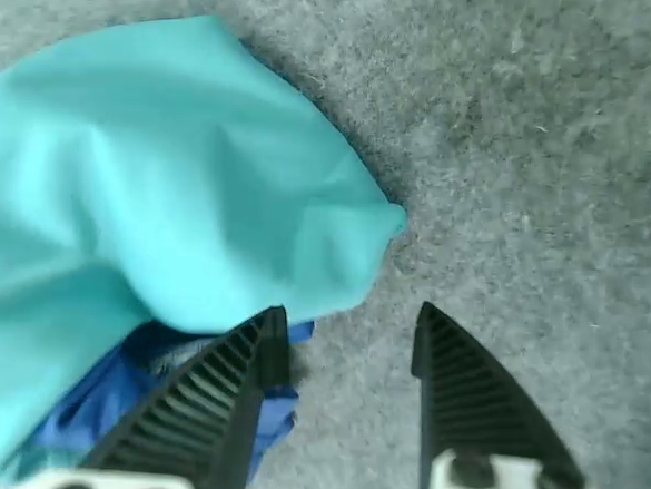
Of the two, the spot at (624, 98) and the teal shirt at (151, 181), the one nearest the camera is the teal shirt at (151, 181).
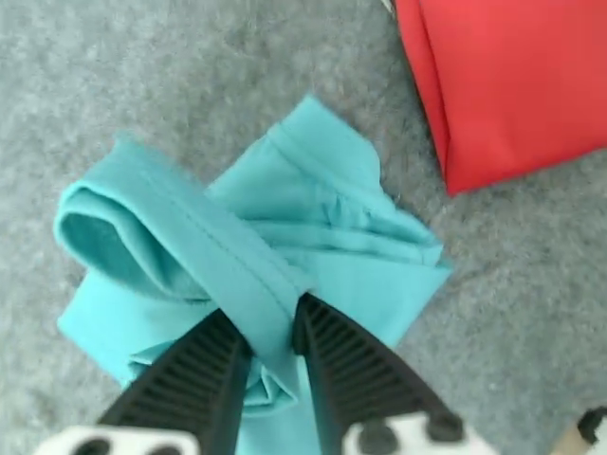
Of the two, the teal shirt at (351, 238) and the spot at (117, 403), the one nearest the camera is the spot at (117, 403).
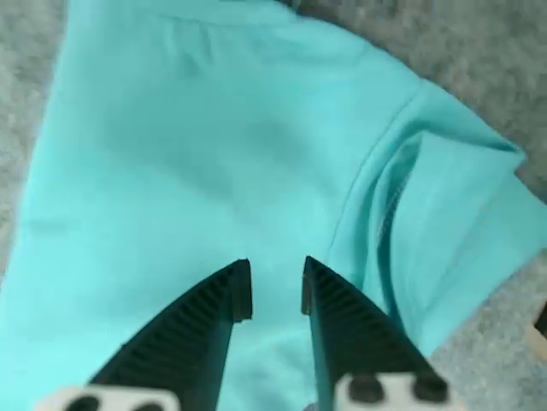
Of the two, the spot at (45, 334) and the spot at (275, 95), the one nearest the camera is the spot at (275, 95).
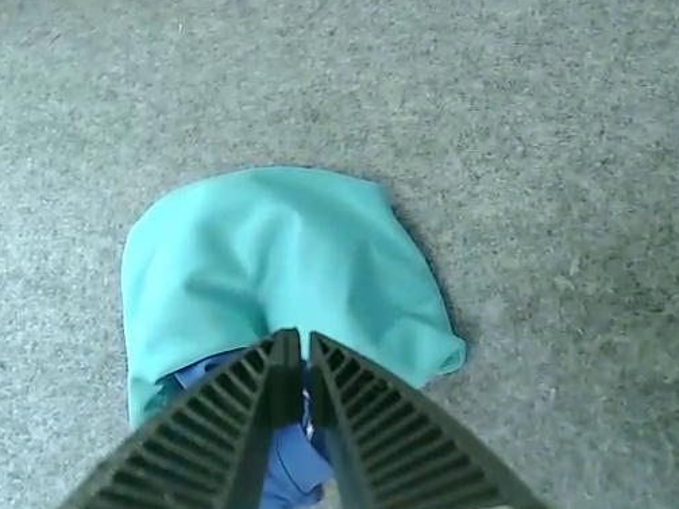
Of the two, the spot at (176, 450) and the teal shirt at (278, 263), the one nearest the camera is the spot at (176, 450).
